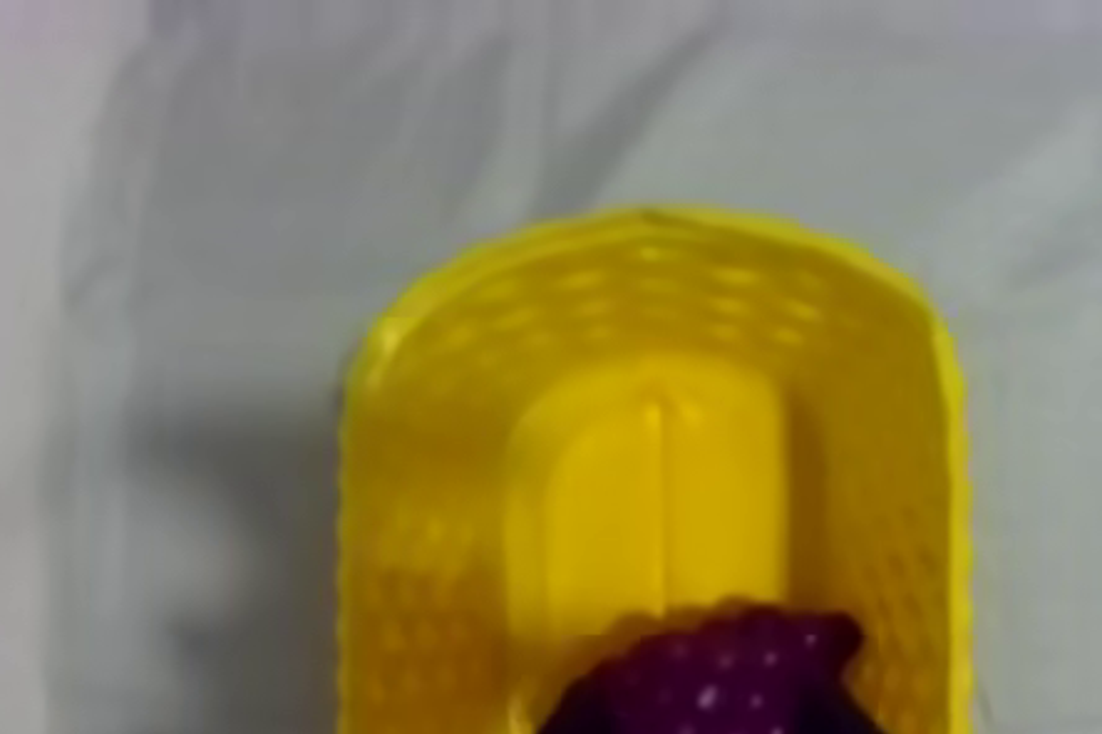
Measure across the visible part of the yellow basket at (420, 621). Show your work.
Real size ≈ 18.9 cm
Opposite edges: (338, 550), (968, 517)
Size in pixels = √((968 - 338)² + (550 - 517)²) = 631 px
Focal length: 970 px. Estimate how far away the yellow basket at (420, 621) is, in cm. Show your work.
Depth = focal length · real size / size in pixels = 970 · 18.9 / 631 = 29.1 cm
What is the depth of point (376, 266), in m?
0.402
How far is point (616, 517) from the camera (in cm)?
38.1
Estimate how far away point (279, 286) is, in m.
0.403
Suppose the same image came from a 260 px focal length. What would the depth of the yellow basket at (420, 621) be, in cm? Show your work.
Depth = focal length · real size / size in pixels = 260 · 18.9 / 631 = 7.8 cm
